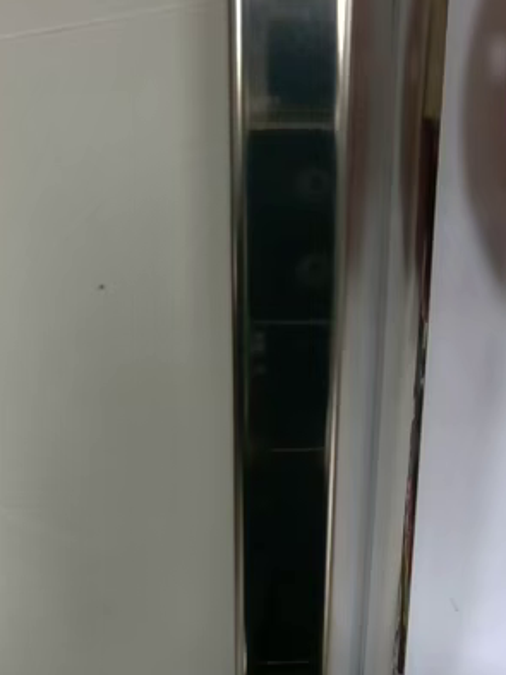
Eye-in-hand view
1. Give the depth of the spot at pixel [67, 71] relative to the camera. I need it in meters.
It's about 0.104 m away.
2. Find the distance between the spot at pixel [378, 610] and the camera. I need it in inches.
Estimated at 4.6 in.
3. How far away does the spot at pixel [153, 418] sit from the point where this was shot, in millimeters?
Somewhere near 115 mm.
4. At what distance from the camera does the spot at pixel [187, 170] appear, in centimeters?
It's about 10.4 cm away.
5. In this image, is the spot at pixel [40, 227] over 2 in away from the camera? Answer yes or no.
Yes.
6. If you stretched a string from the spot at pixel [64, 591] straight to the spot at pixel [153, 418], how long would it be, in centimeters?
My estimate is 4.1 cm.
